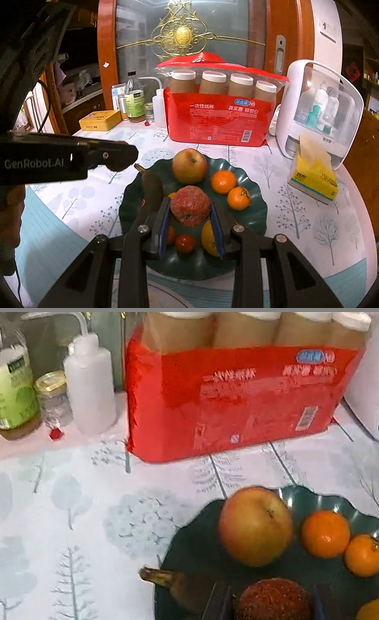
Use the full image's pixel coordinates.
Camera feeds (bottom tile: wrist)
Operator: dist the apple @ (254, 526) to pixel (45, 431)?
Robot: 343mm
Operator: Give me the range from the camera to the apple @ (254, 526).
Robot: 230mm
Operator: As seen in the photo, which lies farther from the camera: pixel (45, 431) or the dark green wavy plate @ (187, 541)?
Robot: pixel (45, 431)
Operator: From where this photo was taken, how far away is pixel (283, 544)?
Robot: 237mm
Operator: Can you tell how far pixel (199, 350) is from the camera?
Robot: 264mm
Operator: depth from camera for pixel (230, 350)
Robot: 272mm
